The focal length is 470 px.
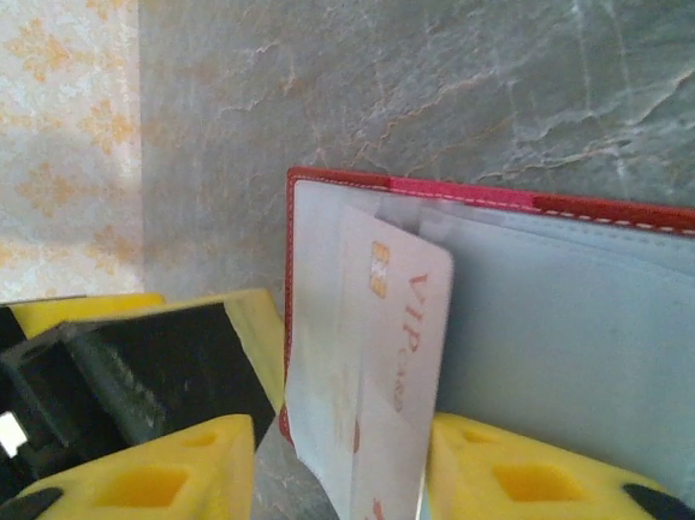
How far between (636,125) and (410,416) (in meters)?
0.06

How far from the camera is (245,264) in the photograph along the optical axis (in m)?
0.23

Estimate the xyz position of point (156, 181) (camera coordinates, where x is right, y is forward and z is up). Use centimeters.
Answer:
(-18.0, 43.8, 7.4)

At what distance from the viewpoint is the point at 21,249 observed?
504 mm

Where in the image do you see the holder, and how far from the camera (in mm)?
[574, 323], 80 mm

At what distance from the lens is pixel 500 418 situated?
9.3 centimetres

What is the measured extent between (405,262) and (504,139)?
3.1 centimetres

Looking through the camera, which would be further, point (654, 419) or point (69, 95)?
point (69, 95)

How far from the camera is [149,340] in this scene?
4.20 inches

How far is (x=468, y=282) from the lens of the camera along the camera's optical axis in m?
0.10

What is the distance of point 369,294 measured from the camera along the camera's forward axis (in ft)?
0.36

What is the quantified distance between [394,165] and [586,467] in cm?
8.1

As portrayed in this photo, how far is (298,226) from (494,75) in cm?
7.8

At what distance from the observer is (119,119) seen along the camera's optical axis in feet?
1.72

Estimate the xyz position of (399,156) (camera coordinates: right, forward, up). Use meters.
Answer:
(0.014, 0.122, 0.027)

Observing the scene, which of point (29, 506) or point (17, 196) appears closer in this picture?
point (29, 506)

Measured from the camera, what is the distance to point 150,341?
107 mm

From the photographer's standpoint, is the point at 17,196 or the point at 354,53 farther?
the point at 17,196
